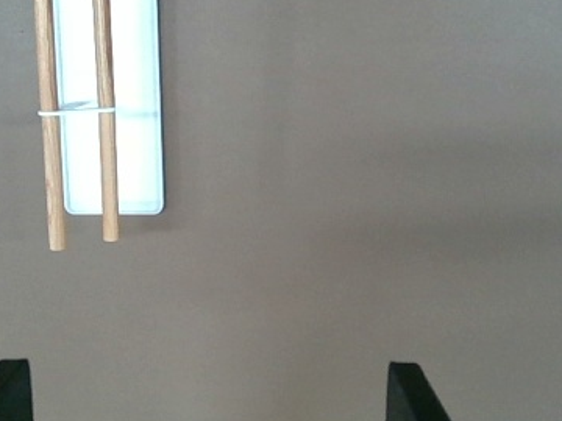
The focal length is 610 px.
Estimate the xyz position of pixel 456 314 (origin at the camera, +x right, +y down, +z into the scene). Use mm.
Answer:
(189, 111, 675)

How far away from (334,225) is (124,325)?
10.12 inches

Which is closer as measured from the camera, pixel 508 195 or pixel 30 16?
pixel 30 16

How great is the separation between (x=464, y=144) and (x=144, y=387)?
43.9cm

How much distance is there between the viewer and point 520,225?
2.148 feet

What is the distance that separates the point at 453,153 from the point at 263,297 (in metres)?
0.253

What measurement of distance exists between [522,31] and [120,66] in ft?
1.339

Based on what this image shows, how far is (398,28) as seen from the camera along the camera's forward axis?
0.608 metres

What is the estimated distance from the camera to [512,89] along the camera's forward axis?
0.624m

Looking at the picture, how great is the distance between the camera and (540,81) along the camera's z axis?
24.52 inches

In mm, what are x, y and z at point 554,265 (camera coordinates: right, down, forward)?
(291, 58, 665)

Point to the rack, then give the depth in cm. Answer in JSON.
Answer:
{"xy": [105, 102], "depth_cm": 54.8}

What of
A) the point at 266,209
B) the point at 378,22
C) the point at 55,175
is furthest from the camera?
the point at 266,209

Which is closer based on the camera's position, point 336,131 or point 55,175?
point 55,175

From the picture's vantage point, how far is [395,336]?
0.679 meters

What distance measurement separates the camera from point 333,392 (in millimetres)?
692

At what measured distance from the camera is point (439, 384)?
692 millimetres

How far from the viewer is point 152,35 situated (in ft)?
1.955
